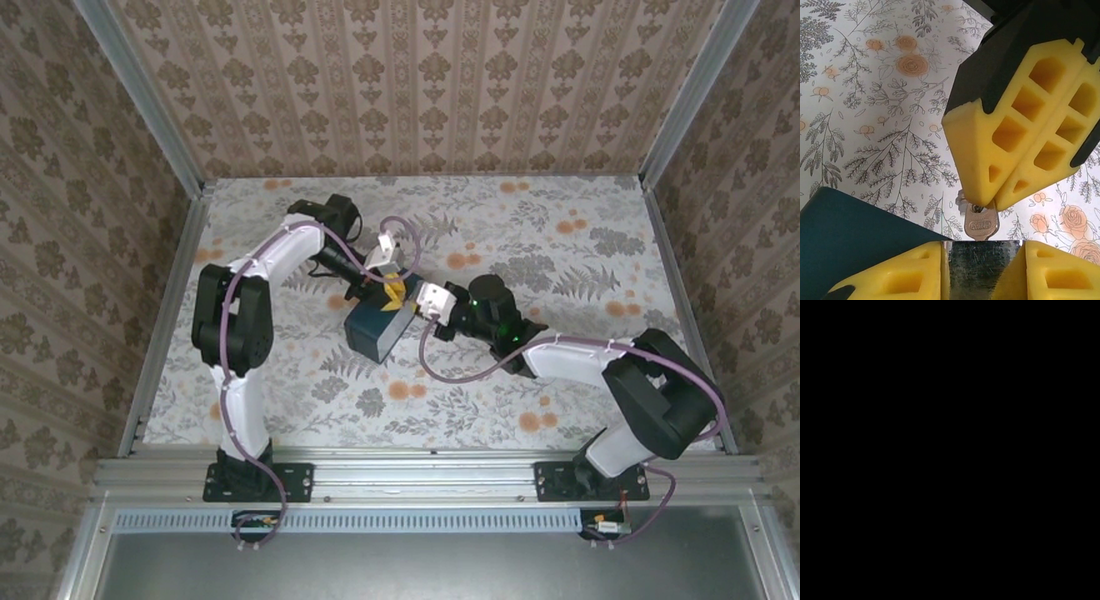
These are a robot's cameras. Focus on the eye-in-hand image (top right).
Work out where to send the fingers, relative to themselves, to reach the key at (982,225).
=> Left 0.0 centimetres, up 0.8 centimetres and forward 0.6 centimetres.
